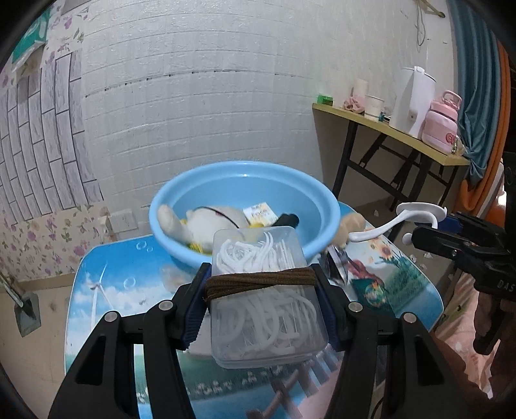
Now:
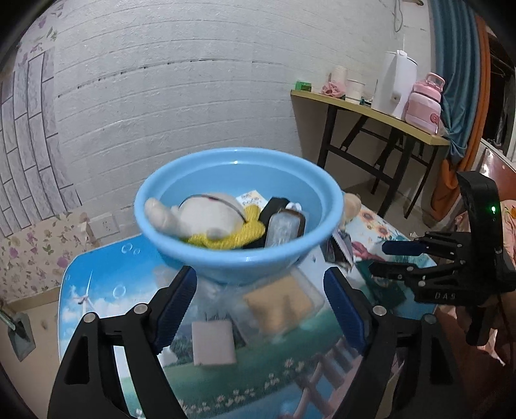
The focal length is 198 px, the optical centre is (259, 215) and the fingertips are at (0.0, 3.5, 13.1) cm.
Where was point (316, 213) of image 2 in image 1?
[315, 227]
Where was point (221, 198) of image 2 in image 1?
[223, 212]
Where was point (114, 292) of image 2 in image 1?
[125, 283]
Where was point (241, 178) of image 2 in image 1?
[250, 191]
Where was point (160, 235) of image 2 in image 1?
[167, 238]
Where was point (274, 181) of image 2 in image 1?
[281, 195]
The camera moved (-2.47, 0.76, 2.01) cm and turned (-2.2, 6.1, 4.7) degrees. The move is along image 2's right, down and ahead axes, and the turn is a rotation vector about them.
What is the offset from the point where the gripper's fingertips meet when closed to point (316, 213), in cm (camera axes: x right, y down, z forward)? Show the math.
Same point in image 1: (315, 227)
Lens distortion: small
Without the rotation = (315, 227) rotated by (2.2, -6.1, -4.7) degrees = (293, 216)
Disparity in x = 293 - 316 = -23 px
Pixels from centre = 293 - 259 = 34 px
Depth = (focal length * move right - pixels from centre * move ahead) / disparity = (198 * (-2.47) - 34 * 2.01) / (-23) = (-489.06 - 68.34) / (-23) = -557.4 / (-23) = 24.2 cm
Right of the camera ~ 7.2 cm
Down from the camera ~ -0.3 cm
Offset = (right, down, depth) - fingertips = (7.2, -0.3, 24.2) - (0.0, 3.5, 13.1) = (7.2, -3.8, 11.1) cm
Is that point where the fingertips would close? no
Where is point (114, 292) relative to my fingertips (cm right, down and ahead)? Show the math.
Same point in image 1: (125, 283)
Lens distortion: too large to triangulate
Depth ~ 19.2 cm
Right of the camera ~ -18.7 cm
Down from the camera ~ 10.0 cm
Offset = (right, down, depth) - fingertips = (-18.7, 10.0, 19.2) - (0.0, 3.5, 13.1) = (-18.7, 6.5, 6.1) cm
Is that point where the fingertips would close? no
